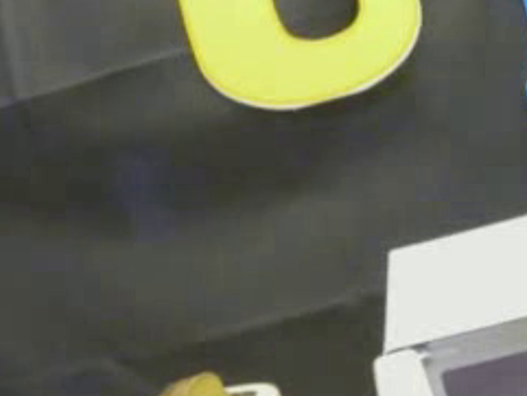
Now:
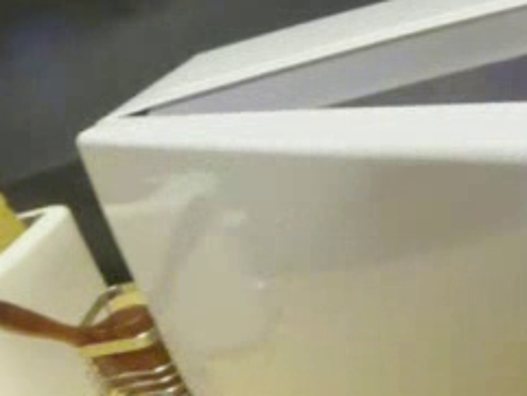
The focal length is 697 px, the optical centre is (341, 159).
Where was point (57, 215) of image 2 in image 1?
[269, 394]
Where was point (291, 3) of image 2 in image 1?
[458, 184]
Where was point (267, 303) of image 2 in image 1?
out of view
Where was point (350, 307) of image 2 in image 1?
out of view
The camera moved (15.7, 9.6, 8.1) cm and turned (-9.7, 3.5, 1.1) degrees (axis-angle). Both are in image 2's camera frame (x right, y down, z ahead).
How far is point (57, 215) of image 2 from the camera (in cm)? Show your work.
Same point in image 1: (269, 394)
Lens distortion: too large to triangulate
Depth by eye ≈ 62.3 cm
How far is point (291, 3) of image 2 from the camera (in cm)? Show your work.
Same point in image 1: (458, 184)
Lens distortion: too large to triangulate
Depth by eye ≈ 82.8 cm
